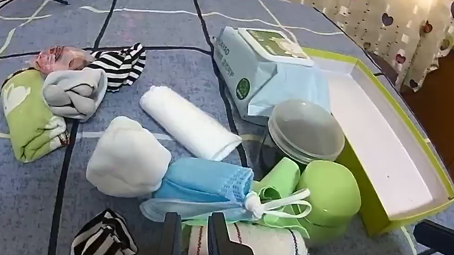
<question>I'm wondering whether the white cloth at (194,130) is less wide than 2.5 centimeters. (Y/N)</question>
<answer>N</answer>
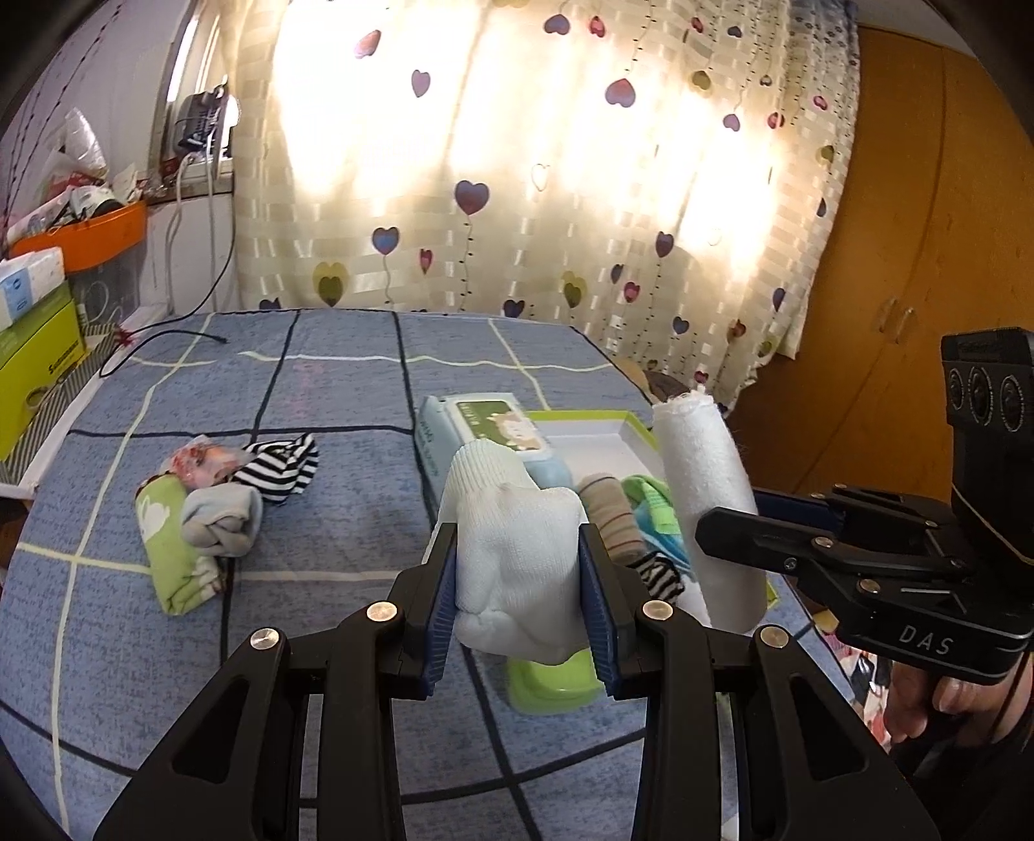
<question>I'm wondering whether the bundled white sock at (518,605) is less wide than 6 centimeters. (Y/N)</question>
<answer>Y</answer>
